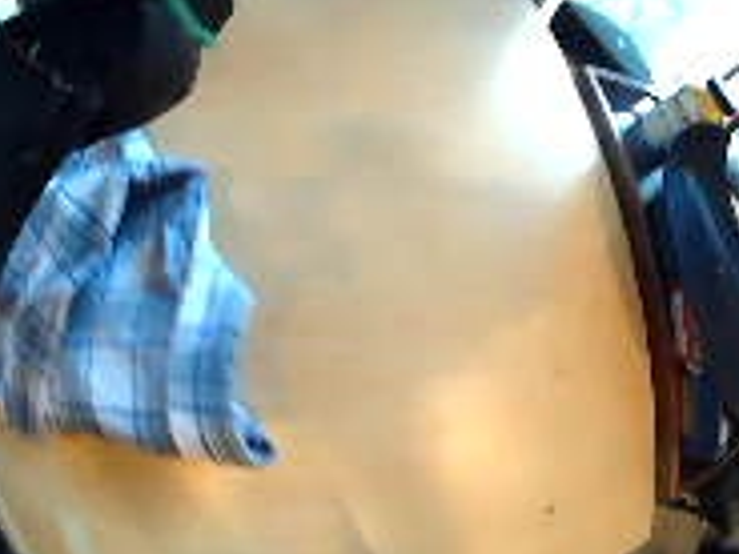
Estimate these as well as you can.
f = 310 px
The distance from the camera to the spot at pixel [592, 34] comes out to 405 millimeters.
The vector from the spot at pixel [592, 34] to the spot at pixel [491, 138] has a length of 487 millimeters.
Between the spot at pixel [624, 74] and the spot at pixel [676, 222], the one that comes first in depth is the spot at pixel [676, 222].
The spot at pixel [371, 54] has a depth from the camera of 278 millimeters.
